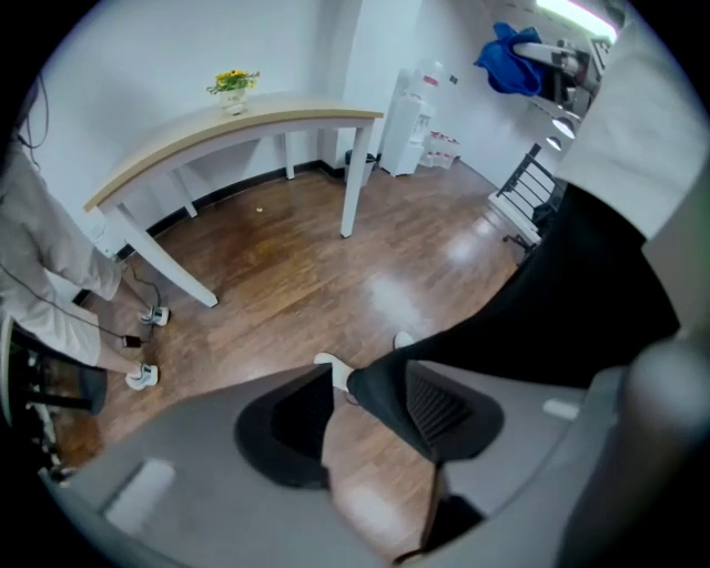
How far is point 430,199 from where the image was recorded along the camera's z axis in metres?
1.50

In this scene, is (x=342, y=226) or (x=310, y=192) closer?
(x=342, y=226)

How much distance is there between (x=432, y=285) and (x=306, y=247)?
771 millimetres

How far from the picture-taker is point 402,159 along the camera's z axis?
1.45 meters

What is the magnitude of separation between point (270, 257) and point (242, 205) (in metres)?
0.58

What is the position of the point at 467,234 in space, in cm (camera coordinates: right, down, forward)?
(100.2, -43.7, 132.8)

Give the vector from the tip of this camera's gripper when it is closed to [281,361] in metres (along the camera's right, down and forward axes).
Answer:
(-0.322, 0.272, 0.510)

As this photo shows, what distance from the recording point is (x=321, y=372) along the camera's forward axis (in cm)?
8.3

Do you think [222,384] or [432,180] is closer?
[222,384]

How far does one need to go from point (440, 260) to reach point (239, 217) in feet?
4.63

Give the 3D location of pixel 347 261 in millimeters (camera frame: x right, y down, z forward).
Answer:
(-53, -120, 928)

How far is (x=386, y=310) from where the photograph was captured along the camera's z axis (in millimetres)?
825

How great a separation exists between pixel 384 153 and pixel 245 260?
5.588 ft

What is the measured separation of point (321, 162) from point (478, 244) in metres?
1.64

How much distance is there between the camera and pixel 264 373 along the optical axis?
581mm

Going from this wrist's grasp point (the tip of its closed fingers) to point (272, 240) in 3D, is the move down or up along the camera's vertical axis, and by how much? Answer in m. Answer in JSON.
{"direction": "up", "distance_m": 0.304}

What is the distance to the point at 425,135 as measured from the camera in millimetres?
1322

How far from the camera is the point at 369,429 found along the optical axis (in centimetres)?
54.4

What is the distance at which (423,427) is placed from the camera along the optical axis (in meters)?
0.07

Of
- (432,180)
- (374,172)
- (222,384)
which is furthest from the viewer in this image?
(432,180)

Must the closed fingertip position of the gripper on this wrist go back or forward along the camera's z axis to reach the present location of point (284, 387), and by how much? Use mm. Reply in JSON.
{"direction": "back", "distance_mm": 50}

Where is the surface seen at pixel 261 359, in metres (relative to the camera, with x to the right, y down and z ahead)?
(-0.399, 0.323, 0.604)

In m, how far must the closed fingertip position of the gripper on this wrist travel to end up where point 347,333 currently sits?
0.65

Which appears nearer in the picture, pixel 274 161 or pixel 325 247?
pixel 325 247

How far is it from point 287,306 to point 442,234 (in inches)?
48.16

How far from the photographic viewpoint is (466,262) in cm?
113.2

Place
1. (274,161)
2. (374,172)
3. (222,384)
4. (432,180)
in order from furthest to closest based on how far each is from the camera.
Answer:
(432,180)
(374,172)
(274,161)
(222,384)
